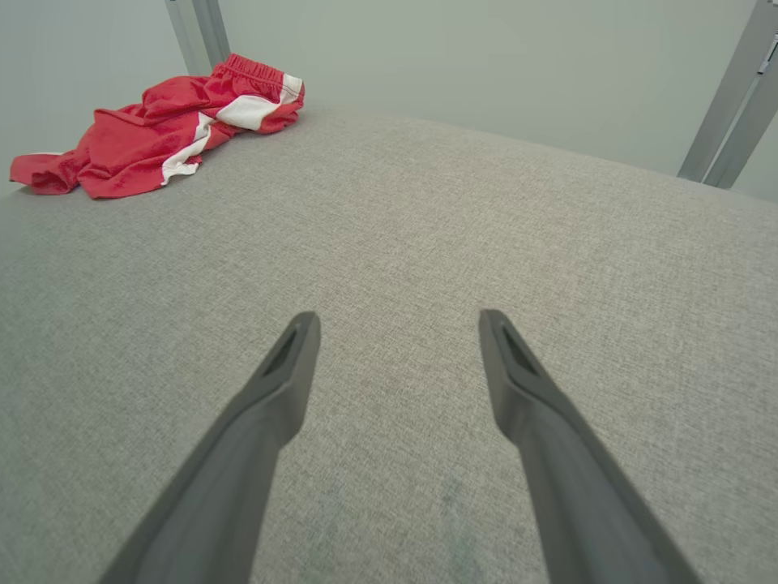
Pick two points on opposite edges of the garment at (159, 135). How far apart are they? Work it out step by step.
True size ~ 27.2 cm
Endpoints: (30, 191), (295, 77)
Size in pixels = sqrt((295 - 30)**2 + (191 - 77)**2) = 288 px
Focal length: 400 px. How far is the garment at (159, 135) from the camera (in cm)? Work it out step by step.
Depth = focal length * true size / size in pixels = 400 * 27.2 / 288 = 37.8 cm
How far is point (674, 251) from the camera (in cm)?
25.3
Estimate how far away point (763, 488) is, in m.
0.150
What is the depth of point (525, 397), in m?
0.081
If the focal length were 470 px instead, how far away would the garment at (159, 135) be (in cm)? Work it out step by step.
Depth = focal length * true size / size in pixels = 470 * 27.2 / 288 = 44.4 cm
